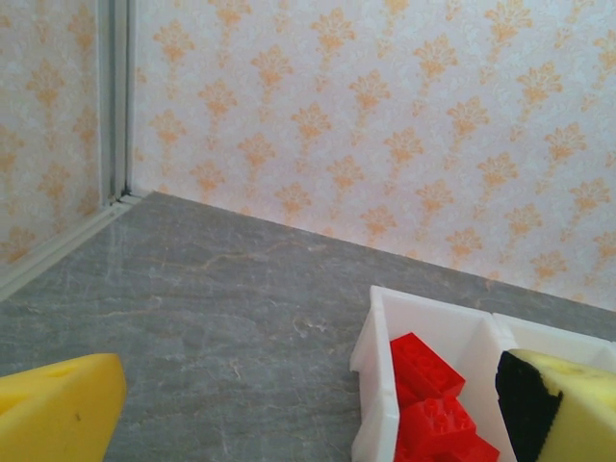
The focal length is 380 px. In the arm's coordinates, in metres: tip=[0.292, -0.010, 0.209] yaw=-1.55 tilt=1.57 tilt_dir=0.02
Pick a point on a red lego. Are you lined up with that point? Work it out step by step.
Red lego: at (420, 368)
Going straight down, the gripper lands: below the picture
Offset right in the picture ≈ 0.134 m
Offset up in the picture ≈ 0.170 m
Picture right, in the arm's axes = (cos(yaw), sin(yaw)) = (cos(-1.55), sin(-1.55)) = (0.021, -1.000)
Picture up, in the arm's axes = (-sin(yaw), cos(yaw)) = (1.000, 0.021)
Move = offset right × picture right + offset up × picture up = 0.134 × (0.021, -1.000) + 0.170 × (1.000, 0.021) = (0.173, -0.130) m
Goal = tip + move = (0.292, -0.010) + (0.173, -0.130) = (0.465, -0.140) m
Length of the move = √(0.173² + (-0.130)²) = 0.216 m
Lined up (within 0.02 m)? 0.216 ≥ 0.02, so no
